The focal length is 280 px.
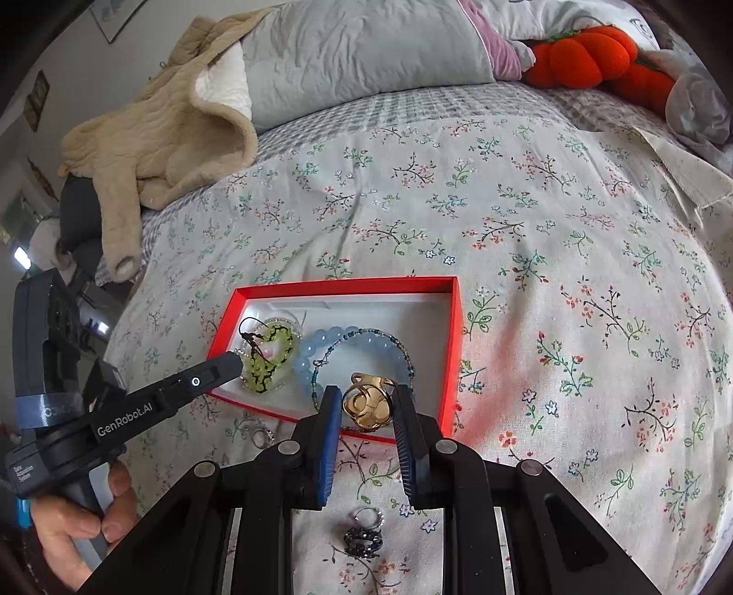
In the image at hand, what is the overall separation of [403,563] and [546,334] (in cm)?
17.8

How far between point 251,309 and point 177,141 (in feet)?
2.774

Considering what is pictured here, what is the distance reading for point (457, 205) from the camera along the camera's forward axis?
27.4cm

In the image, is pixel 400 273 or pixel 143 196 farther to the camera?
pixel 143 196

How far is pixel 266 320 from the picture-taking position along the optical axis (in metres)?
0.213

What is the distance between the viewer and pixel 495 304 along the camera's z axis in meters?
0.195

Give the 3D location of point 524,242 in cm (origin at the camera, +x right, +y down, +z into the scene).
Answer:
(13.4, -6.7, 20.7)

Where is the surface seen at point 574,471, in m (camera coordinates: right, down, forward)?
(0.126, 0.091, 0.120)

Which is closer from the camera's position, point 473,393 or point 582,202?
point 473,393

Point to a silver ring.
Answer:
(369, 516)

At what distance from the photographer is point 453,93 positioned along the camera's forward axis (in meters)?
0.405

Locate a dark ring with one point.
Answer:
(362, 544)

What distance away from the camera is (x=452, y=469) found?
0.222 feet

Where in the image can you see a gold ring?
(366, 404)

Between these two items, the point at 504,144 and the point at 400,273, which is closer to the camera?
the point at 400,273

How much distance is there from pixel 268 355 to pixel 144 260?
28.62 inches

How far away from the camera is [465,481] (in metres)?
0.061

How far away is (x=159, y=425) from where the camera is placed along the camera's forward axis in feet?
0.801

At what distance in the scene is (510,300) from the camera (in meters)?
0.191

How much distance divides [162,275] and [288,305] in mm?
419
